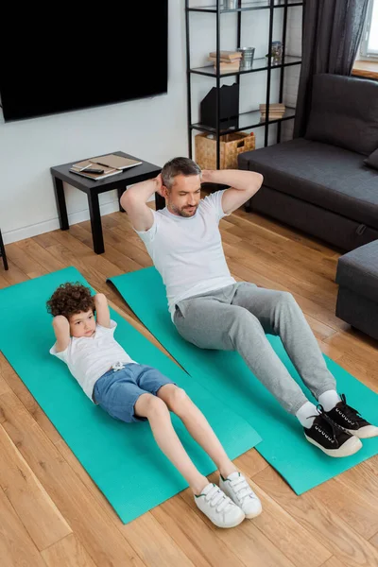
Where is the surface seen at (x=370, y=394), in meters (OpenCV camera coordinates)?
(0.71, 0.44, 2.18)

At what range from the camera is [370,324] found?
243 centimetres

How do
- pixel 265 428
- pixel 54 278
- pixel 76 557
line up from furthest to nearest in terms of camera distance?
pixel 54 278 → pixel 265 428 → pixel 76 557

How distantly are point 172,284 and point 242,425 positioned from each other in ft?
2.17

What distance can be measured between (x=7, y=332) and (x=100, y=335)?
0.62 m

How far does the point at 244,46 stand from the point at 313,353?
2.78m

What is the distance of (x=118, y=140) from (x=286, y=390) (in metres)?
2.36

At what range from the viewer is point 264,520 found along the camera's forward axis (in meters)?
1.72

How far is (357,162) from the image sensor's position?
3455 millimetres

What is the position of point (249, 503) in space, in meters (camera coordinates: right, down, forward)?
(0.18, 0.67, 1.69)

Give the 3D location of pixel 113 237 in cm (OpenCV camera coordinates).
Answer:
(-48, -29, 355)

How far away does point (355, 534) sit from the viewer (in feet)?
5.46

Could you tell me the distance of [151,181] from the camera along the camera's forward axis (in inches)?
92.4

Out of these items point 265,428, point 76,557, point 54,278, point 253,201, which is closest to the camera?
point 76,557

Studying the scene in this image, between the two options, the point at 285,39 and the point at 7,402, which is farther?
the point at 285,39

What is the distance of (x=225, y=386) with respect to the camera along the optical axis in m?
2.24

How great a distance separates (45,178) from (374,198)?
1.97 metres

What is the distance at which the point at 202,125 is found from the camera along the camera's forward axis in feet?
13.2

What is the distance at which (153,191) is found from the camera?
233cm

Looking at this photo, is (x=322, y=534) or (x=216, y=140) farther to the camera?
(x=216, y=140)

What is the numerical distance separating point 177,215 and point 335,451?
1102mm

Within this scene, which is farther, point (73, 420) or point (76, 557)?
point (73, 420)

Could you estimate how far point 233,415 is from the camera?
6.79 feet
